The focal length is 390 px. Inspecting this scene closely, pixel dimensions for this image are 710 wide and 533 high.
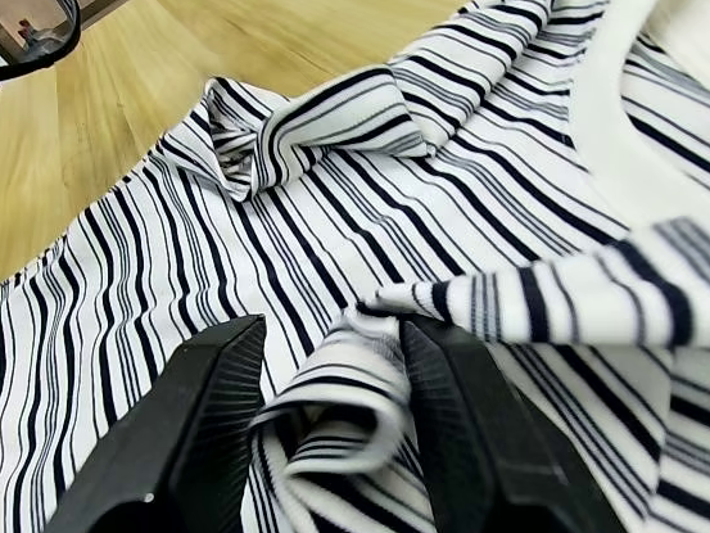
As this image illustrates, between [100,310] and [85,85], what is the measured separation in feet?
1.136

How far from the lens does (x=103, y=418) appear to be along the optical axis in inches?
5.30

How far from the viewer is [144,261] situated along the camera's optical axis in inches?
7.44

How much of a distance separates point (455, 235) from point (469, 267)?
0.015 metres

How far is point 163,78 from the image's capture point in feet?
1.123

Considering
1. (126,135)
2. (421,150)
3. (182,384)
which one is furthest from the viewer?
(126,135)

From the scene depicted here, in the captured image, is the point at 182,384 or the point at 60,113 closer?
the point at 182,384

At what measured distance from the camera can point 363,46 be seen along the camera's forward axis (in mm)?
251

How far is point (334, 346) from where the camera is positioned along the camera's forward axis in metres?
0.097

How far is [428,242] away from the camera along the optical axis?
0.135m

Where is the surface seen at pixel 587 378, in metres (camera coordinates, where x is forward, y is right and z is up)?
(0.090, 0.053, -0.026)

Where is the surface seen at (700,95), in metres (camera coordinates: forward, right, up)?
(0.129, 0.108, 0.053)

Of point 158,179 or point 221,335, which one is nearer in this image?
point 221,335

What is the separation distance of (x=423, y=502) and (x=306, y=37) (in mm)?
302

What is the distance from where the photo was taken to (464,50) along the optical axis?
17.0cm

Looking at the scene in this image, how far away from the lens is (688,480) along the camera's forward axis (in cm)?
7.8

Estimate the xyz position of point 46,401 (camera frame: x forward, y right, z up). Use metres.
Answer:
(0.153, -0.128, -0.056)

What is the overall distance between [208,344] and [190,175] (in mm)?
165

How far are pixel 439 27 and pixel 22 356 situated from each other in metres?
0.240

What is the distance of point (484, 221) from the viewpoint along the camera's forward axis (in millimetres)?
131

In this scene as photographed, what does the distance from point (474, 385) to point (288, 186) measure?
14.3cm

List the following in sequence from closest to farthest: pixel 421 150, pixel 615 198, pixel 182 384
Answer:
pixel 182 384
pixel 615 198
pixel 421 150

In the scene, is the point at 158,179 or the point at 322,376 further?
the point at 158,179
